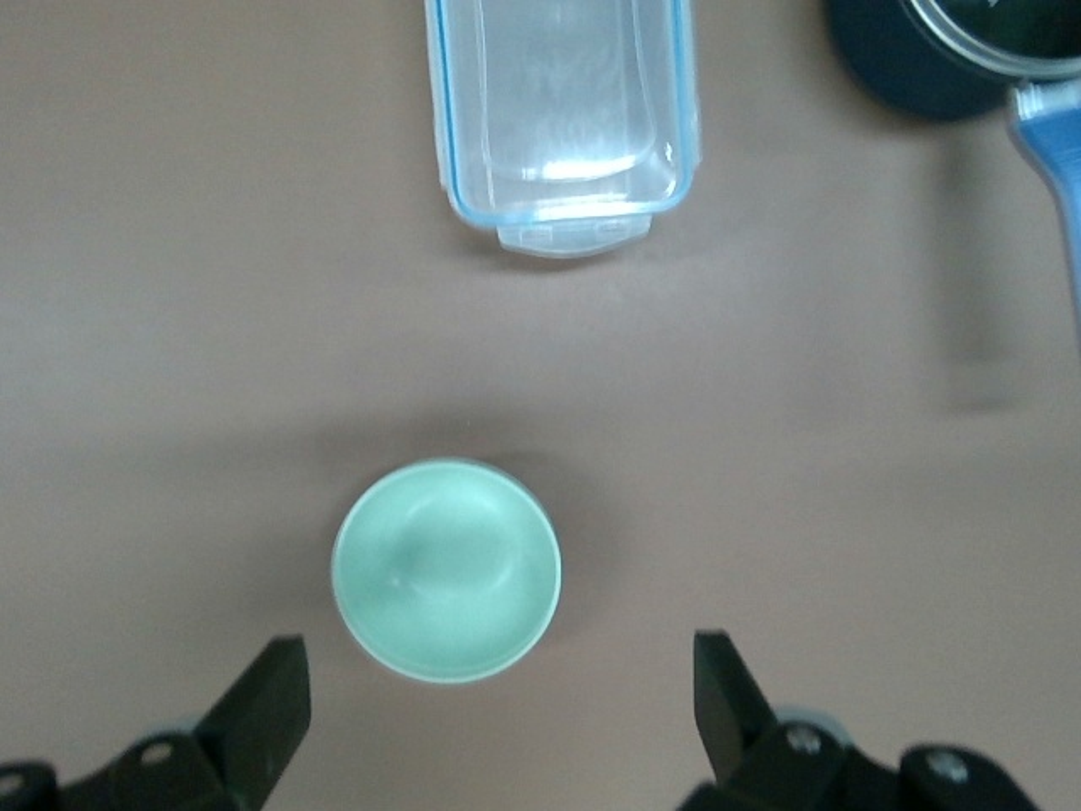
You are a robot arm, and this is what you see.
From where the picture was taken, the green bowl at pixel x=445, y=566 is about 428mm away.
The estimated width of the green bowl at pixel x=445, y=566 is 140mm.
